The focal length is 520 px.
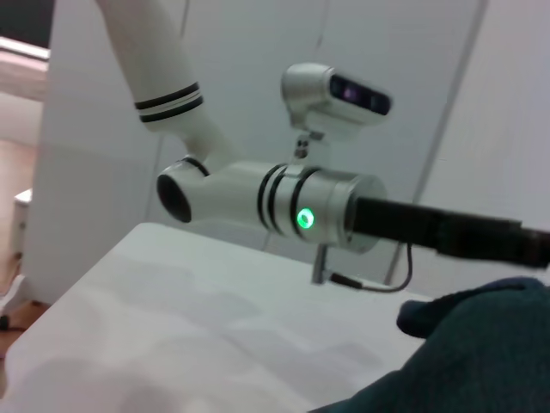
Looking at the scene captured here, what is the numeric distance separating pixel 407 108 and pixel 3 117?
10.271ft

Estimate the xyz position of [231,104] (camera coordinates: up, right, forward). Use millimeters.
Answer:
(266, -125, 1332)

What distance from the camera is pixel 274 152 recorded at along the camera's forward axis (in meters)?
1.343

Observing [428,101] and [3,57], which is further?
[3,57]

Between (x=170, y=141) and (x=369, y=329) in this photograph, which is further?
(x=170, y=141)

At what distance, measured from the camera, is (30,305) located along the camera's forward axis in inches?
70.55

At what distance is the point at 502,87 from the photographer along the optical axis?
93.9 cm

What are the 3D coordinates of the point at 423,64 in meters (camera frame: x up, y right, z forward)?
(0.333, 0.331, 1.215)

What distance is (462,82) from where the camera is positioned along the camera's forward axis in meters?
1.153

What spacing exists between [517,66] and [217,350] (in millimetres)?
725

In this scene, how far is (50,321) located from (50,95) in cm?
120.6

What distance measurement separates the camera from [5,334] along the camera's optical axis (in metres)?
1.656

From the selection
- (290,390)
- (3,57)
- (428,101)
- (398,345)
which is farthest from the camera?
(3,57)

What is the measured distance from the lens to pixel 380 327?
0.626 metres

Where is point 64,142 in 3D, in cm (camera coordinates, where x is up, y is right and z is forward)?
(19.1, -62.3, 151.5)

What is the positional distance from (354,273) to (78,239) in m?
0.844

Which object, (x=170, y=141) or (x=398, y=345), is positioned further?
(x=170, y=141)

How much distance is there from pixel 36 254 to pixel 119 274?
1.249 meters

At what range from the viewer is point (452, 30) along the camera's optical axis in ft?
3.887

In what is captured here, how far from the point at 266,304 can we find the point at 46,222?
1.237 m

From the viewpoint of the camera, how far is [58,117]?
1497 millimetres

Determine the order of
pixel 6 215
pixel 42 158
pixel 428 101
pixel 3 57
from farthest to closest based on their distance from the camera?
1. pixel 3 57
2. pixel 6 215
3. pixel 42 158
4. pixel 428 101

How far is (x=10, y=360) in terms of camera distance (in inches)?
15.20
